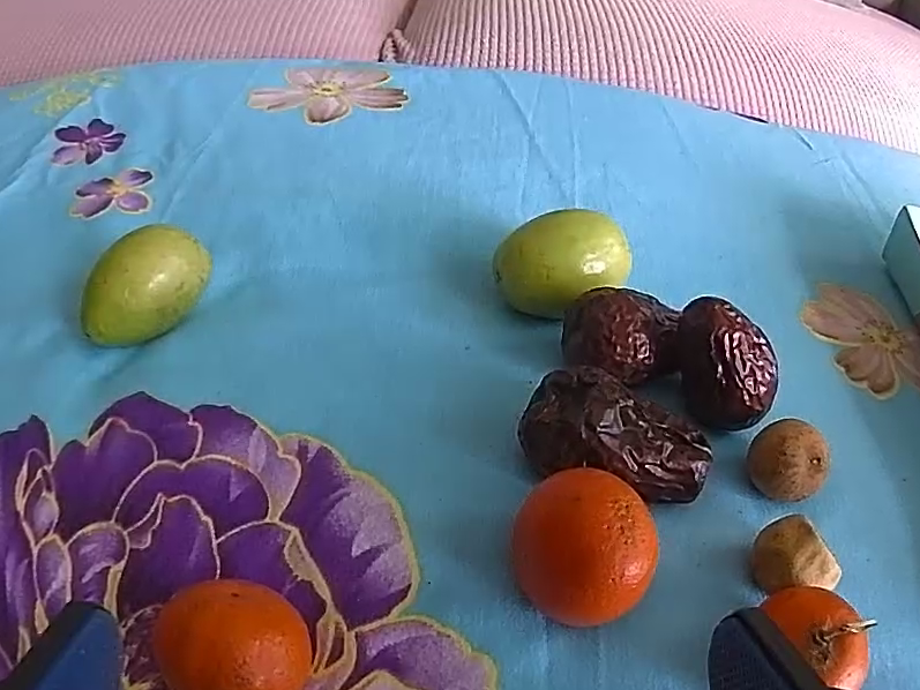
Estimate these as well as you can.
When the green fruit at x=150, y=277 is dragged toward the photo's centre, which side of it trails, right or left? Left.
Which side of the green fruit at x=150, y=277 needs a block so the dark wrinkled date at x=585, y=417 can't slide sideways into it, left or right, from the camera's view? Right.
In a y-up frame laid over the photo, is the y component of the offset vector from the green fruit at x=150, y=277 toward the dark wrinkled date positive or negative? Negative.
